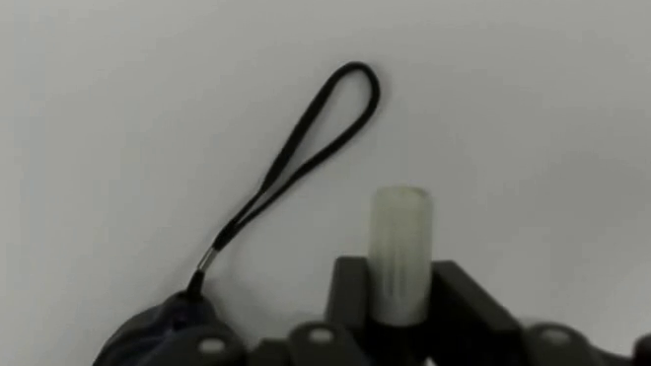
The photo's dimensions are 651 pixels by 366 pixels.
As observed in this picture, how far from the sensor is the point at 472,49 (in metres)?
0.264

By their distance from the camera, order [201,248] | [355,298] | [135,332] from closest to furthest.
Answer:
[355,298] → [135,332] → [201,248]

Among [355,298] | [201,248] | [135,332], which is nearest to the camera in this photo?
[355,298]

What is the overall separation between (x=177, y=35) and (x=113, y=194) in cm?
6.3

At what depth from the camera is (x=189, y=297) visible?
258 millimetres

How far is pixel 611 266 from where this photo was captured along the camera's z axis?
28.6 centimetres

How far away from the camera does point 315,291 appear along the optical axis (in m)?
0.147

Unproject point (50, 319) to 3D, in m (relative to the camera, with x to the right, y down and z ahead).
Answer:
(-0.107, 0.053, 0.273)

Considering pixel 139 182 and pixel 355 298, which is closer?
pixel 355 298

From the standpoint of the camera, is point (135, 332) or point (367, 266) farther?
point (135, 332)

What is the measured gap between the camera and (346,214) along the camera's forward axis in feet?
0.896

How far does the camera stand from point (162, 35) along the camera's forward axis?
25.4 cm

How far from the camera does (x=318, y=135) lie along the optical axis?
0.266 meters

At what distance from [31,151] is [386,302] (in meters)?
0.161

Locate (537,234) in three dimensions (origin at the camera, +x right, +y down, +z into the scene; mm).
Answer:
(80, 20, 281)

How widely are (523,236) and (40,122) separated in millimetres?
184

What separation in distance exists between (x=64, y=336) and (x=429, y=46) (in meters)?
0.177

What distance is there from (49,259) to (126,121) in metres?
0.062

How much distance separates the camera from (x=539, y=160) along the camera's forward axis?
0.275 meters

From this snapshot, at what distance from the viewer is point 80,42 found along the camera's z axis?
252 mm

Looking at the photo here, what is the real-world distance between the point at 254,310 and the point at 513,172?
11.0 cm

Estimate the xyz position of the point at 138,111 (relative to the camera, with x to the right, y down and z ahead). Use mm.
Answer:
(-68, -26, 259)

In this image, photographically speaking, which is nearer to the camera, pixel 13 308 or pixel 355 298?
pixel 355 298
